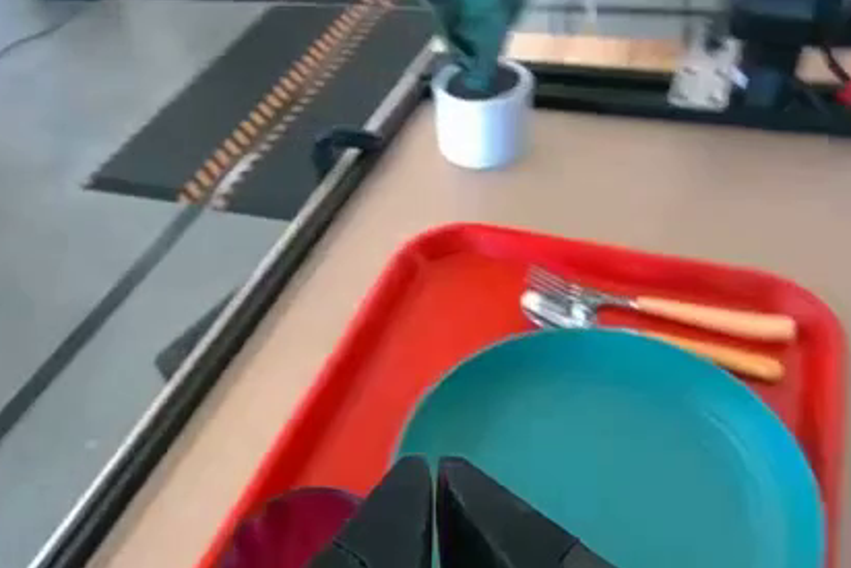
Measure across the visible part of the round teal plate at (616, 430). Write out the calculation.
Physical span: about 24.3 cm
Edge pixels: (465, 360), (823, 552)
Apparent span = sqrt((823 - 465)^2 + (552 - 360)^2) = 406 px
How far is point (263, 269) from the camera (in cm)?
63.4
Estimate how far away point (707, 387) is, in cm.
45.0
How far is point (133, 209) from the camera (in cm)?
244.8
